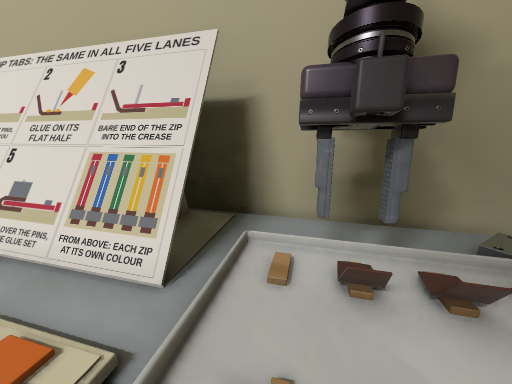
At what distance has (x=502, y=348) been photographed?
133 mm

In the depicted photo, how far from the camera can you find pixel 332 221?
34.8 cm

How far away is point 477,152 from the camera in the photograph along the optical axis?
0.296 metres

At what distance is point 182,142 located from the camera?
22.9 cm

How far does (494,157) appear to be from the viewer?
0.961ft

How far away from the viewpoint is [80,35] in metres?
0.405

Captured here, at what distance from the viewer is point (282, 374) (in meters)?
0.119

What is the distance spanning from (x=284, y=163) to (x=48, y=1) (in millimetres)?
545

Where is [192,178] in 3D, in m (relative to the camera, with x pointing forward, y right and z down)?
(0.419, -0.125, -0.027)

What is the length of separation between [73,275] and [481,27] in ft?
1.802

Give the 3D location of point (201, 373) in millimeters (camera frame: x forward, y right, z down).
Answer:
(119, -31, 102)

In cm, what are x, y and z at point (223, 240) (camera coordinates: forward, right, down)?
(28.4, -4.3, 6.5)

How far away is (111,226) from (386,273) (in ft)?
0.830

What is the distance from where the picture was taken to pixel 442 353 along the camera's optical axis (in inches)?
5.13

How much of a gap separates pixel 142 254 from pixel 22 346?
90mm

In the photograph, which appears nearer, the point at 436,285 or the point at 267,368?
the point at 267,368

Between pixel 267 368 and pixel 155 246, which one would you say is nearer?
pixel 267 368

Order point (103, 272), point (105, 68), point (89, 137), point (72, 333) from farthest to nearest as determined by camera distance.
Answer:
point (105, 68)
point (89, 137)
point (103, 272)
point (72, 333)

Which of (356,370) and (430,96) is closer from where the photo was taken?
(356,370)

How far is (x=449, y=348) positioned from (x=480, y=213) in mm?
284

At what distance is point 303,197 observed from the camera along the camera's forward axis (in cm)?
37.3

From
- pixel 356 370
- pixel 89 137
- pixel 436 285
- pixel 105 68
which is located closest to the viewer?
pixel 356 370

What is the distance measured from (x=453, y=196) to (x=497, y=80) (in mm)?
157
